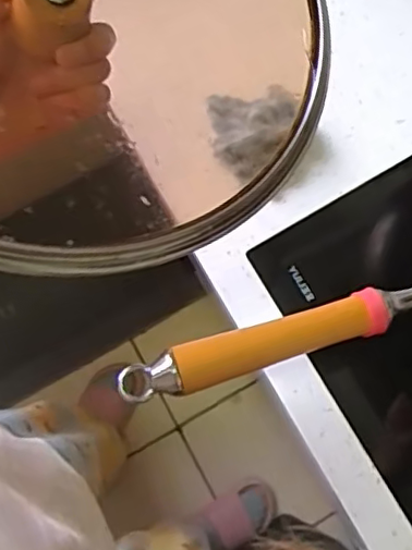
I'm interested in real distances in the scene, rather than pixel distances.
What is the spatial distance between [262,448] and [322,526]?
193 millimetres

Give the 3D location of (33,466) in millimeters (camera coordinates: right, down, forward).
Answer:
(-101, 113, 397)

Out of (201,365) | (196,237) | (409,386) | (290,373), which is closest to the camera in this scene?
(196,237)

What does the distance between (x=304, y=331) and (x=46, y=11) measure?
10.06 inches

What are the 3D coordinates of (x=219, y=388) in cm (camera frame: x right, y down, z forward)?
(3.2, 24.3, 141.3)

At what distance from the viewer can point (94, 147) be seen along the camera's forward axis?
35.4cm

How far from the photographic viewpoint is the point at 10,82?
0.39 meters

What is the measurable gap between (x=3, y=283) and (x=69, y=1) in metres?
1.09

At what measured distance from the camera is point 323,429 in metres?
0.59

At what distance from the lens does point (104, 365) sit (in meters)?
1.40

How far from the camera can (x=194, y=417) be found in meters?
1.41

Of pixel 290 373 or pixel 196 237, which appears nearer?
pixel 196 237

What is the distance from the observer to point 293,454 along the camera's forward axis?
137.1cm

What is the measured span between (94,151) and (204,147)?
335 mm

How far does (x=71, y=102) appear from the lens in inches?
15.88

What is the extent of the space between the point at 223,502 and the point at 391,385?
0.63 m

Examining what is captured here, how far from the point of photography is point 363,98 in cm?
65.7

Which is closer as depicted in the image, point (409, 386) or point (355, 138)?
point (355, 138)

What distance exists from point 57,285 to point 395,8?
3.152 feet

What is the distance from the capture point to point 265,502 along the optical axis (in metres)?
1.35

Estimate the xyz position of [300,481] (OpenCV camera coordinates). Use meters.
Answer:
(0.198, 0.428, 1.353)

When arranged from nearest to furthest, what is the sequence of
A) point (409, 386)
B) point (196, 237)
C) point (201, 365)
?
point (196, 237), point (201, 365), point (409, 386)

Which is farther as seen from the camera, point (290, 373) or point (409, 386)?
point (409, 386)
